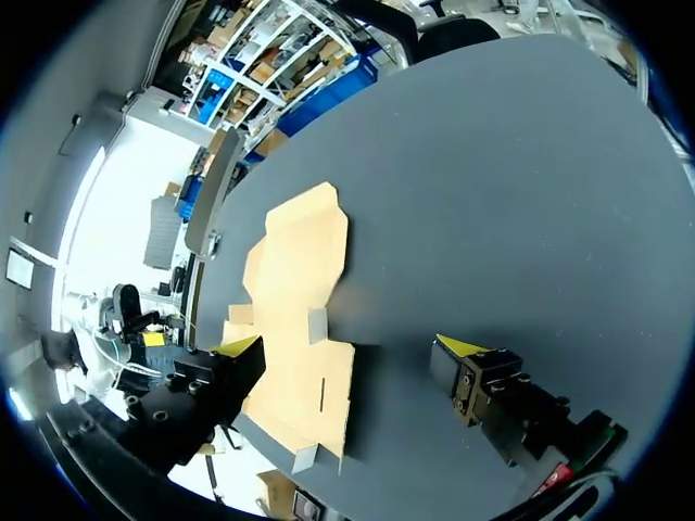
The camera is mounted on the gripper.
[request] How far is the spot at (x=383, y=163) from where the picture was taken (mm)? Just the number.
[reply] 272
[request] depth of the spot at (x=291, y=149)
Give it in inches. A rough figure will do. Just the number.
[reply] 19
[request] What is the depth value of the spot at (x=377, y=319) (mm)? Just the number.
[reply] 219
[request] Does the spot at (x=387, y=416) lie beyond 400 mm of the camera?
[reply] no
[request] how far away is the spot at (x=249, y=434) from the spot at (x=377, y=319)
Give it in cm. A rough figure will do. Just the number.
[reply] 37
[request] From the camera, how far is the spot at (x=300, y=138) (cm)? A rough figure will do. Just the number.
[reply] 47
